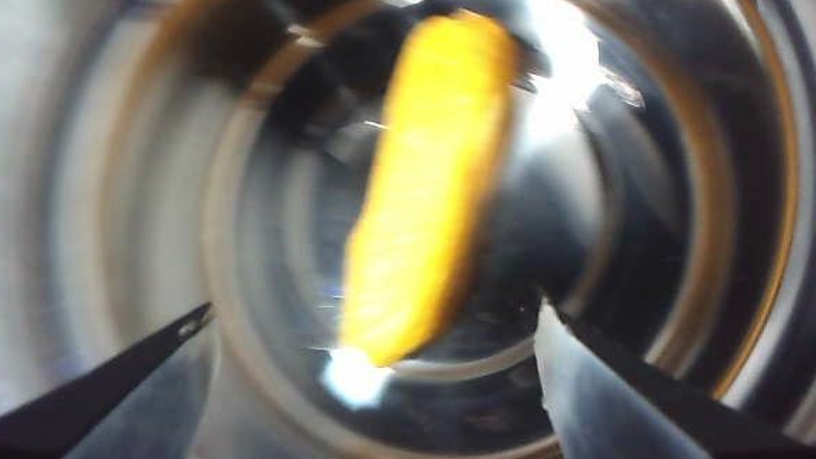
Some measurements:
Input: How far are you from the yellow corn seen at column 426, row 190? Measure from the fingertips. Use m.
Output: Looks like 0.080 m.
